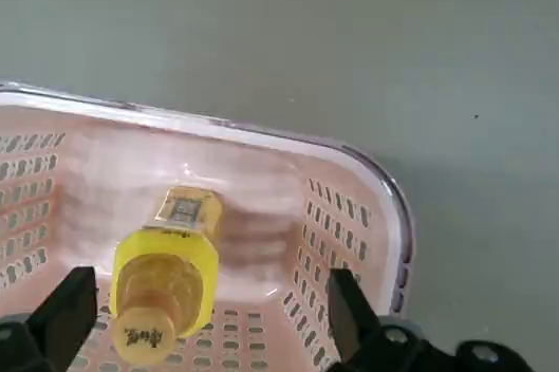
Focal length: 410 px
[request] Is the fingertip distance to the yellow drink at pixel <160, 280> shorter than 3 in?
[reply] Yes
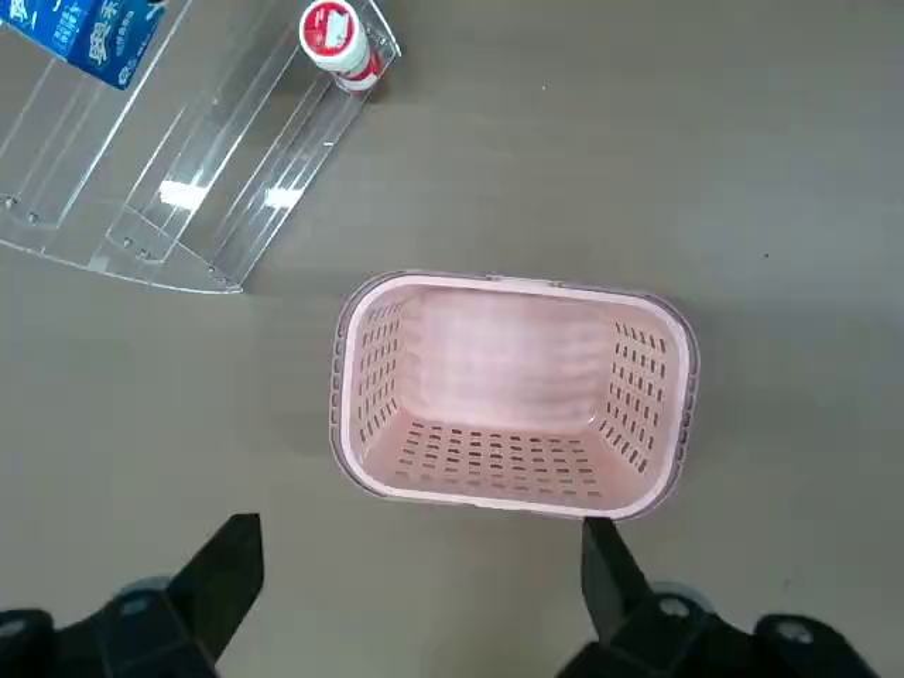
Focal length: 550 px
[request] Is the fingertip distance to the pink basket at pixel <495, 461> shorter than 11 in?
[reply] No
